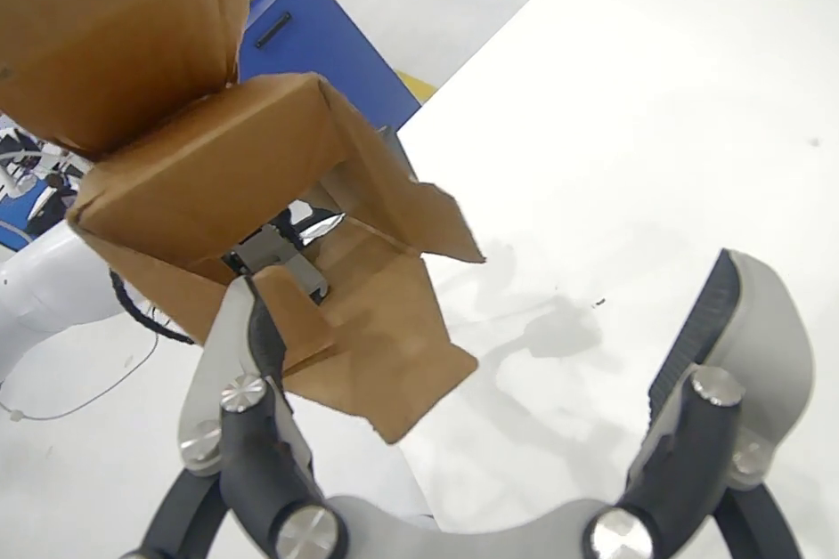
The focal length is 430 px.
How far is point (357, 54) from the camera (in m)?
1.393
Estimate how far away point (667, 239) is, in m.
0.350
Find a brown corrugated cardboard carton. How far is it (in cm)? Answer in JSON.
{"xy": [104, 35], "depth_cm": 10.8}
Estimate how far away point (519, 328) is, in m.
0.375
